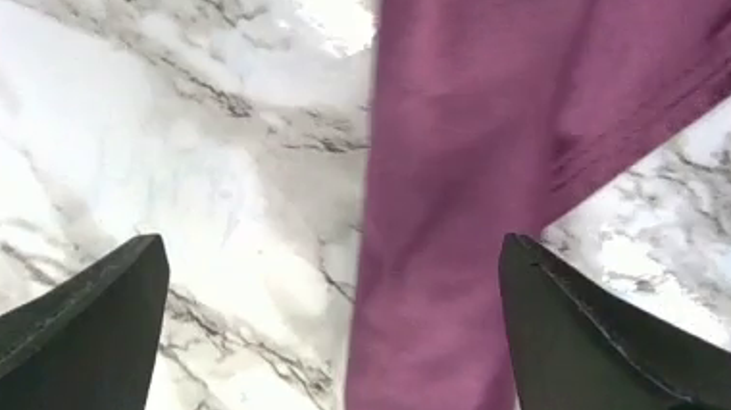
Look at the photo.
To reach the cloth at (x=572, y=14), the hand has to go right.
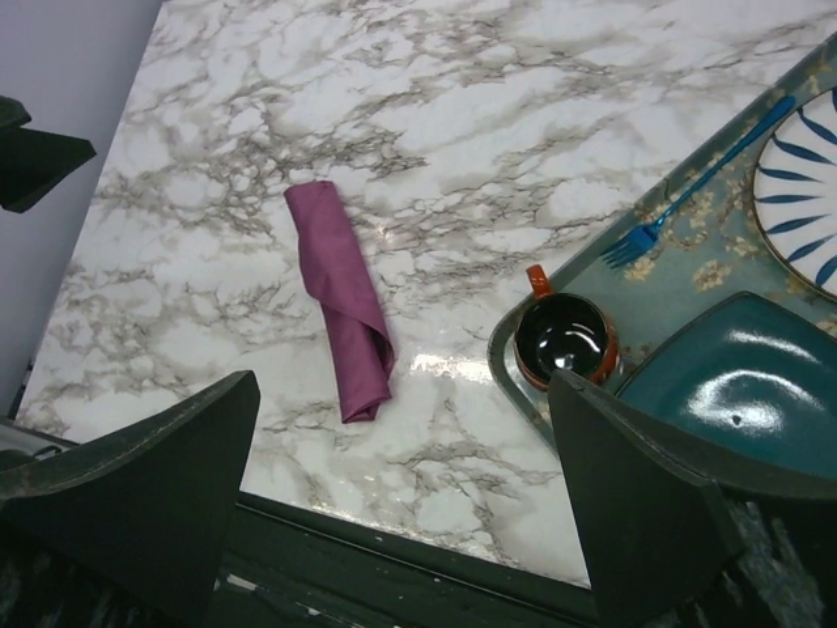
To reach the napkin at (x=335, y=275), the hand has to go left.
